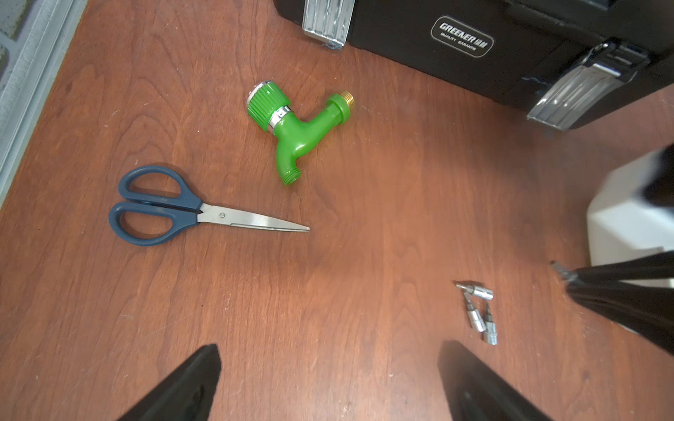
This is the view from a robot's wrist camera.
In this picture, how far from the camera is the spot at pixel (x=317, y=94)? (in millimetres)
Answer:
It's roughly 258 millimetres from the lens.
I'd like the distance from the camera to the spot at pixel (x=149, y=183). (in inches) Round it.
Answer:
8 inches from the camera.
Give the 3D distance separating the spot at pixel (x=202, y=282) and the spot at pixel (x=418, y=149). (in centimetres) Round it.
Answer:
approx 25 centimetres
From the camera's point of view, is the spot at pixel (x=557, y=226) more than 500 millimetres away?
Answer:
No
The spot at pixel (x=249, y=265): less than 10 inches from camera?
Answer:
Yes
